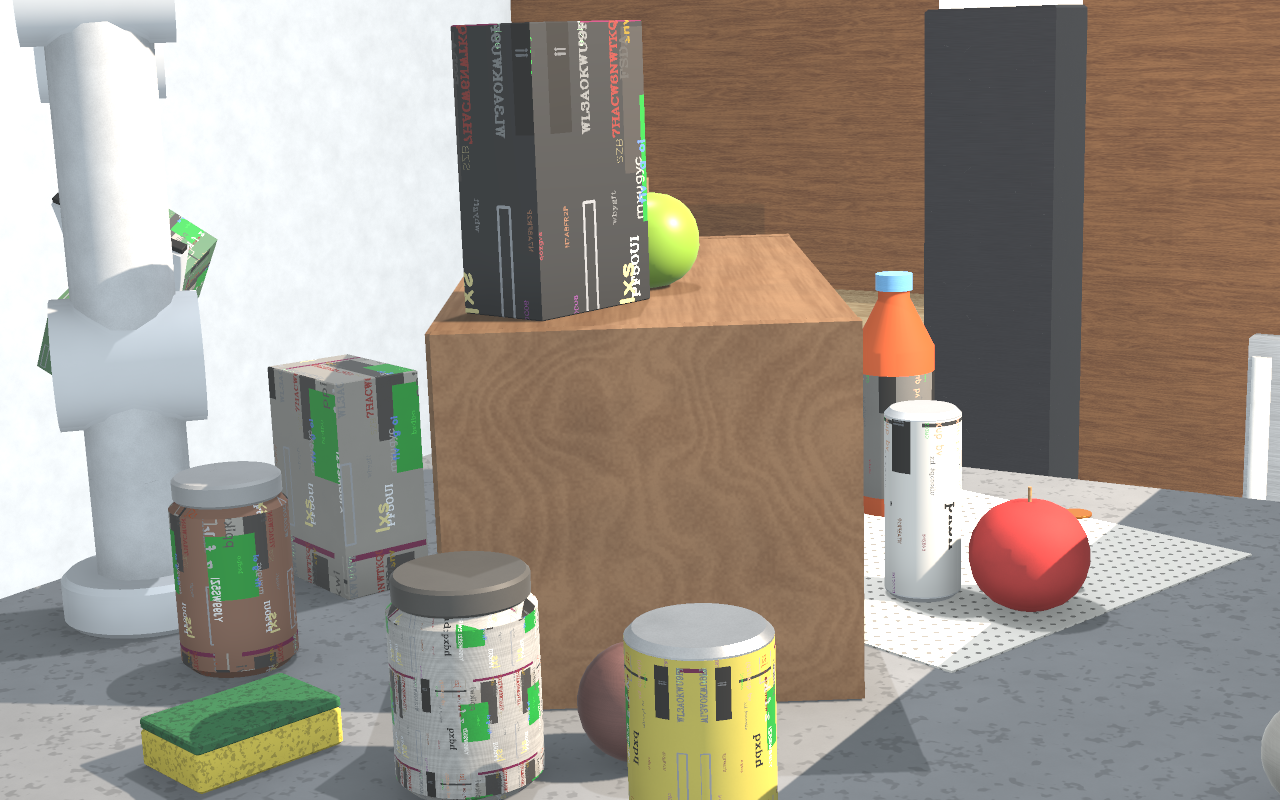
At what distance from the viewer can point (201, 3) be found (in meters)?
3.876

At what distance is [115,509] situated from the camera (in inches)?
47.03

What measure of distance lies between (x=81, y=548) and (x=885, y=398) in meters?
2.781

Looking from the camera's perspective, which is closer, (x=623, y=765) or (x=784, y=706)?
(x=623, y=765)

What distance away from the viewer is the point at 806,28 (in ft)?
13.421

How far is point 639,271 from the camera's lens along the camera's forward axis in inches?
42.92

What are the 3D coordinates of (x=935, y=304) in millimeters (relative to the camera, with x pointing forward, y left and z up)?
(2531, -430, 139)

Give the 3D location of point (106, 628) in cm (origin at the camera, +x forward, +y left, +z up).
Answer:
(118.6, 36.4, -15.6)

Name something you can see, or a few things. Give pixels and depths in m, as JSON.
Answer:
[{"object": "box", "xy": [349, 469], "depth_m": 1.241}, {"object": "jar", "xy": [233, 569], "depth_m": 1.090}]

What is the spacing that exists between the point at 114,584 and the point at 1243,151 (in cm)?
286.6

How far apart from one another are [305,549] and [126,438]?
17.4cm

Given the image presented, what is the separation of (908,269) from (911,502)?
2902mm

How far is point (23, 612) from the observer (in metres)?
1.254

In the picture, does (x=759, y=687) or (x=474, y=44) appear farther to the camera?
(x=474, y=44)

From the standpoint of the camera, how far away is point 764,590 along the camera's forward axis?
102.3 cm

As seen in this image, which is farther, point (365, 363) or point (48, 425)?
point (48, 425)

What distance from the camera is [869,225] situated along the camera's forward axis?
4.080m

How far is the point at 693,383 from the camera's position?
3.272ft
